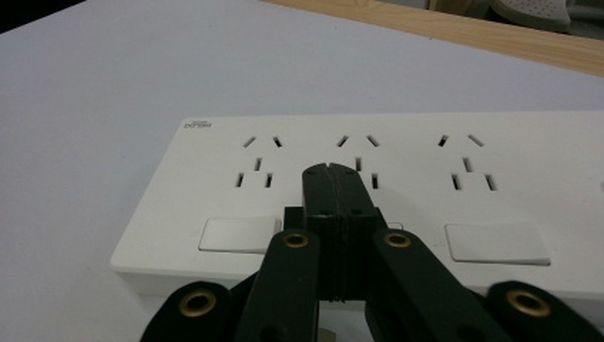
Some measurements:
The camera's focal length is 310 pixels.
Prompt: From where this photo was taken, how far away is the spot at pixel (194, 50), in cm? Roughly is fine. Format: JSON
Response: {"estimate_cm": 27}

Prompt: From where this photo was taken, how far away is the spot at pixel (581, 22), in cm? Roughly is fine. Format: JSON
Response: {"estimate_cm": 139}

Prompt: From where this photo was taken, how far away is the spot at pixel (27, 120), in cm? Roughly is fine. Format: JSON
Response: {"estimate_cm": 23}

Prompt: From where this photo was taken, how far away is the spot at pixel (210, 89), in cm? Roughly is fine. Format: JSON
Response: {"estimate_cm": 23}

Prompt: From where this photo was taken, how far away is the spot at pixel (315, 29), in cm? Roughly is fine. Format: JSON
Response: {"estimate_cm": 27}

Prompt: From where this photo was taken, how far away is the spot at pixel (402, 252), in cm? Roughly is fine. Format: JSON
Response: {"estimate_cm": 6}

